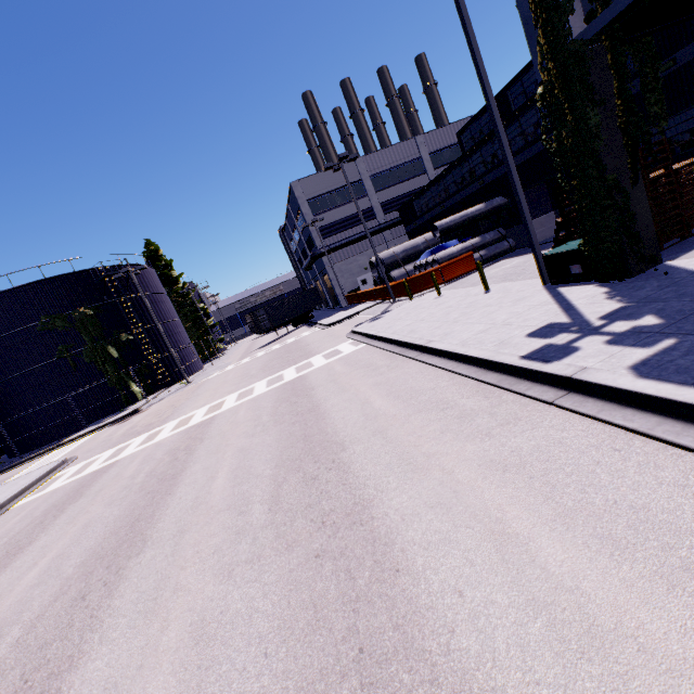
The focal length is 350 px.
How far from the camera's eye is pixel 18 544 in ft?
27.9

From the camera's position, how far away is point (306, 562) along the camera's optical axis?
157 inches

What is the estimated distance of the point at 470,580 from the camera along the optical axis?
2.98m

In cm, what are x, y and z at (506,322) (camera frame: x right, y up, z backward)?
(400, 61, -867)

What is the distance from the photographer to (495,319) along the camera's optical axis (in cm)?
939

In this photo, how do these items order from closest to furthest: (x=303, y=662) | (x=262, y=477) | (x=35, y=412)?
1. (x=303, y=662)
2. (x=262, y=477)
3. (x=35, y=412)

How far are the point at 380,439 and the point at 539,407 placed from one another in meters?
2.57

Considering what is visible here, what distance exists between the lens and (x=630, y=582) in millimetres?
2484

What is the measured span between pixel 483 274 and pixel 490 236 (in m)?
12.7

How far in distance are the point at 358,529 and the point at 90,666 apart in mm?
3254

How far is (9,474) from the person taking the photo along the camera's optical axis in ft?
71.0

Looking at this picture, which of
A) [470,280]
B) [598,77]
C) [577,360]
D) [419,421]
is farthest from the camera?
[470,280]

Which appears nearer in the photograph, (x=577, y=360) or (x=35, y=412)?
(x=577, y=360)

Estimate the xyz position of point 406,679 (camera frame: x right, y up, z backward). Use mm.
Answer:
(422, -2376, -2480)

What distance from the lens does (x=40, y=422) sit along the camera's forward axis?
92.4ft

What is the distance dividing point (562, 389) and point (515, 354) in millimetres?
1536

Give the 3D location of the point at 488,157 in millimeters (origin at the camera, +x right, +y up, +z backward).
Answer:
(9609, 12849, -23562)

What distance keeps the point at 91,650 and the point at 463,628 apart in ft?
14.2

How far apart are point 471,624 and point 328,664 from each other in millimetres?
1198

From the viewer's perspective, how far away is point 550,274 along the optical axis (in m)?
10.3

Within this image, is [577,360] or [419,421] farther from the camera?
[419,421]

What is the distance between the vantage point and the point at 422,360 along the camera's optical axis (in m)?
9.22

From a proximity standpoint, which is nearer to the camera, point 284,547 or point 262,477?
point 284,547
